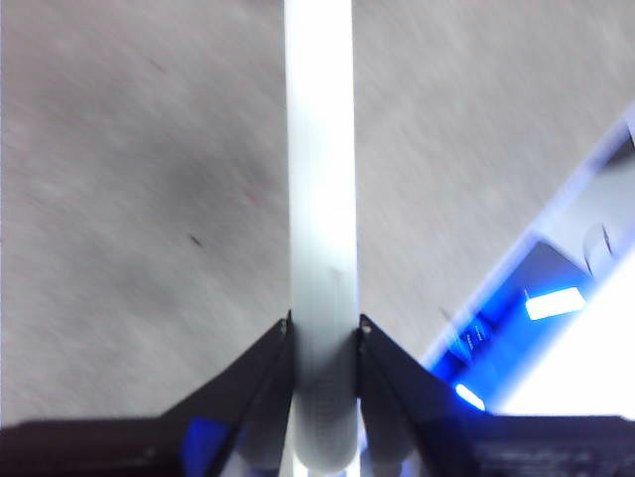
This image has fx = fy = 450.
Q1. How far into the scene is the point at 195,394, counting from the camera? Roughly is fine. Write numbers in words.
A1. nine centimetres

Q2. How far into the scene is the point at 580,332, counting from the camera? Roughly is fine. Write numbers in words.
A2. twenty-nine centimetres

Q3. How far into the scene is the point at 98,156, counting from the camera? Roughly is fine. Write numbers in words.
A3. twenty-nine centimetres

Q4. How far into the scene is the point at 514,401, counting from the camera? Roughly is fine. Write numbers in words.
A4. twenty-eight centimetres

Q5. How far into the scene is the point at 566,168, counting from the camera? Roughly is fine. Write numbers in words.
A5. twenty-eight centimetres

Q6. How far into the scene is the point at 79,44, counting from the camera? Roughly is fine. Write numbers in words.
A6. thirty centimetres

